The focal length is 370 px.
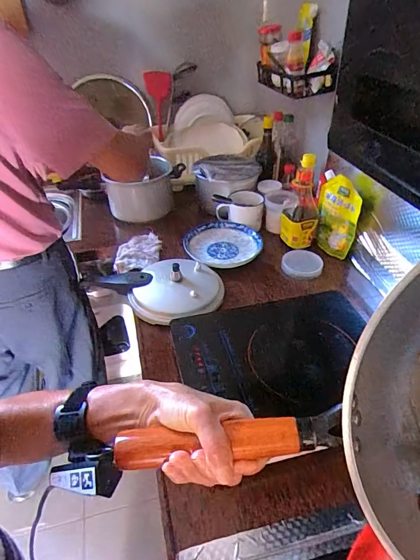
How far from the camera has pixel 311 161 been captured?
3.087 feet

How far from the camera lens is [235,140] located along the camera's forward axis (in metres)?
1.332

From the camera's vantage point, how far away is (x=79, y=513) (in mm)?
1206

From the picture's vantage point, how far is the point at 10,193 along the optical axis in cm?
65.9

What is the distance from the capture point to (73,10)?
3.874ft

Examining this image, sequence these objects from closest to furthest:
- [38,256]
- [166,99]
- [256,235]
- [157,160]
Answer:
[38,256]
[256,235]
[157,160]
[166,99]

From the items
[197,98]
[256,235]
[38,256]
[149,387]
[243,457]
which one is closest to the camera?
[243,457]

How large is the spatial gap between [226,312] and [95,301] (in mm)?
816

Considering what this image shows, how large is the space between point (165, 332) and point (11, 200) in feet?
1.242

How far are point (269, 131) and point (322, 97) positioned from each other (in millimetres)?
175

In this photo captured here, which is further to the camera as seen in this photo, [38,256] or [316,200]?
[316,200]

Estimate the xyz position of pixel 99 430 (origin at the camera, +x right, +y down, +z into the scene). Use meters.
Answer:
(-0.105, 0.142, 0.355)

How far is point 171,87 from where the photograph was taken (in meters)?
1.390

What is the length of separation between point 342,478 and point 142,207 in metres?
0.839

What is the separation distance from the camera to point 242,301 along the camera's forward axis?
0.825m

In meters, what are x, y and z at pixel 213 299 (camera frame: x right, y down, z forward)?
(0.008, 0.044, 0.822)

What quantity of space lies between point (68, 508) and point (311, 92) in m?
1.432

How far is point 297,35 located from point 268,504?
1.043 metres

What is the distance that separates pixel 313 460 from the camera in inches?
22.74

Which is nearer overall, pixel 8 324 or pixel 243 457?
pixel 243 457

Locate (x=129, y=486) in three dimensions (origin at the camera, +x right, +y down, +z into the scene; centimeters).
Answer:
(-26.8, 68.5, 124.4)

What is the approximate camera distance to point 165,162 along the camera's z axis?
1.177m

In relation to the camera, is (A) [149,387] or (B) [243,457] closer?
(B) [243,457]
